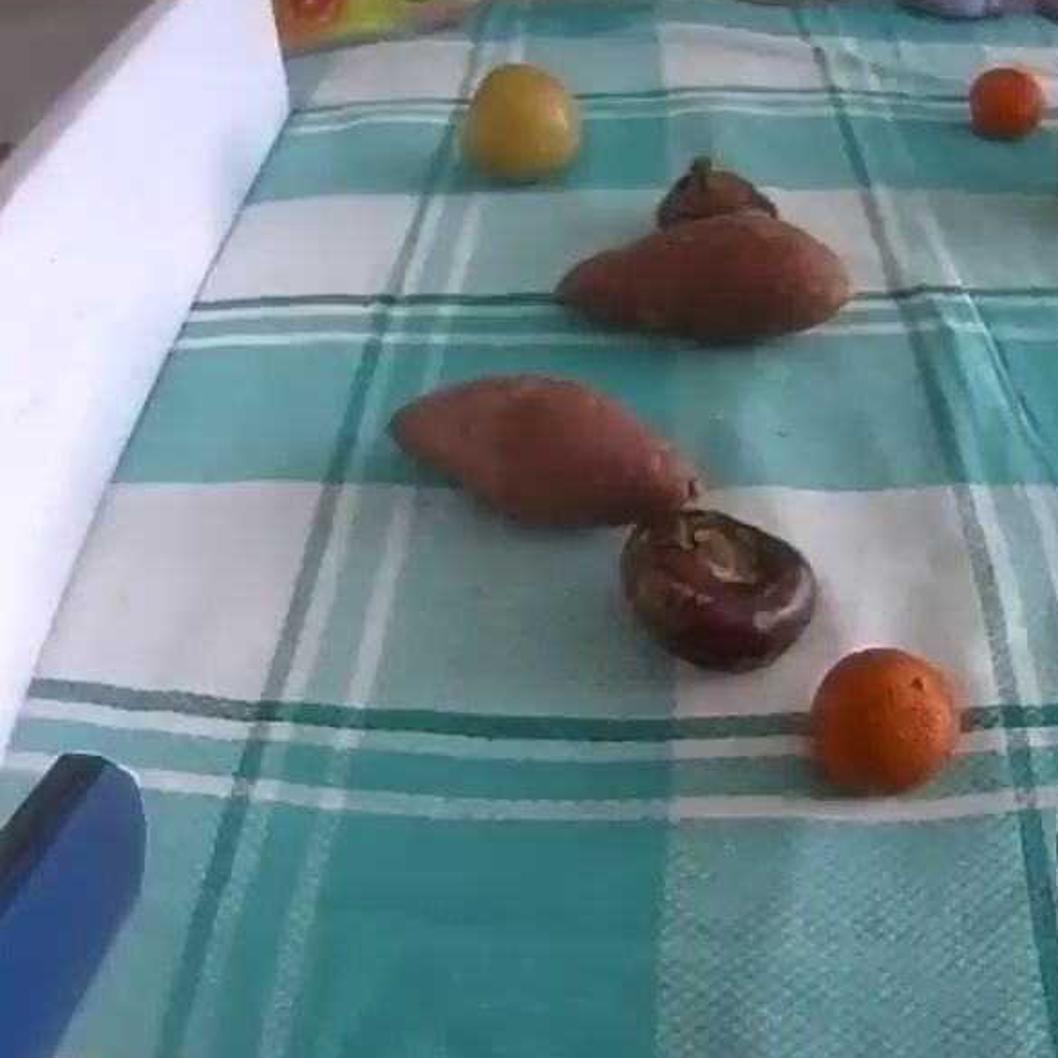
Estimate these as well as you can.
Name the side of the yellow fruit near (519,120) where the tiny orange near (1004,100) is, right or left.
A: left
B: right
B
Which way would you flick the small orange near (881,722), right or left from the camera's view, to shrink its gap to the yellow fruit near (519,120)?
A: left
B: right
A
To centre the small orange near (881,722) in the photo, should the small orange near (881,722) be slid right or left, as seen from the camera?
A: left
B: right
A
To stretch a string straight from the camera to one object, which needs the longer string, the tiny orange near (1004,100) or the small orange near (881,722)?
A: the small orange
B: the tiny orange
B
First claim: the small orange near (881,722) is closer to the camera than the tiny orange near (1004,100). Second claim: the tiny orange near (1004,100) is closer to the camera than the small orange near (881,722). Which should be accepted, the second claim or the first claim?
A: the first claim
B: the second claim
A
